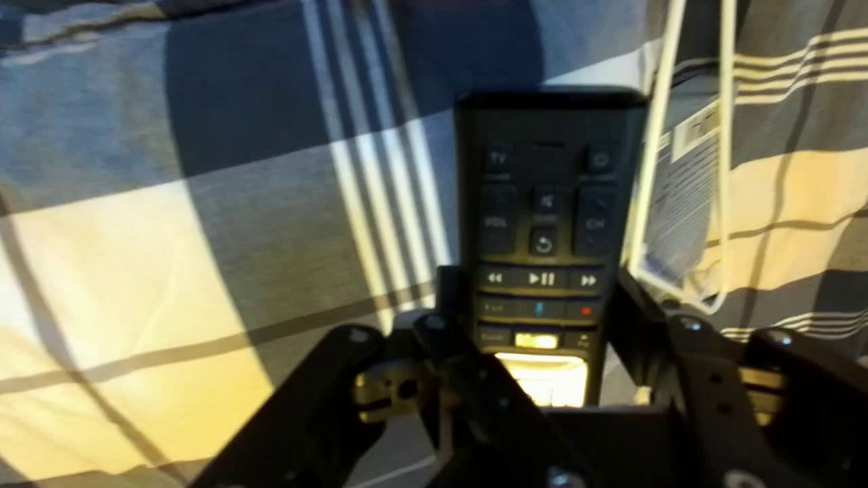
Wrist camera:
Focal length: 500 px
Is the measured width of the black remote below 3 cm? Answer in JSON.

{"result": false}

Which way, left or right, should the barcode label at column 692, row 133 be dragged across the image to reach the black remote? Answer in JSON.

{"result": "left"}

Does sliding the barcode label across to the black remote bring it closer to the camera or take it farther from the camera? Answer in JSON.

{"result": "closer"}

